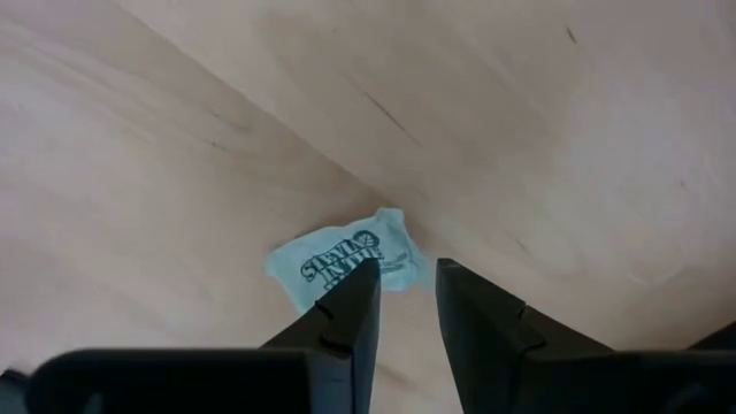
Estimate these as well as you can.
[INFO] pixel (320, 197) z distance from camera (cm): 12.1
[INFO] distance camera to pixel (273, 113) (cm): 10.8
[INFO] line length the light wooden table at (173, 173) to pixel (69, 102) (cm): 3.3
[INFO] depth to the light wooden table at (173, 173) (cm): 11.7
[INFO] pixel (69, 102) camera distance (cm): 10.7
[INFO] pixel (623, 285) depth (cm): 13.6
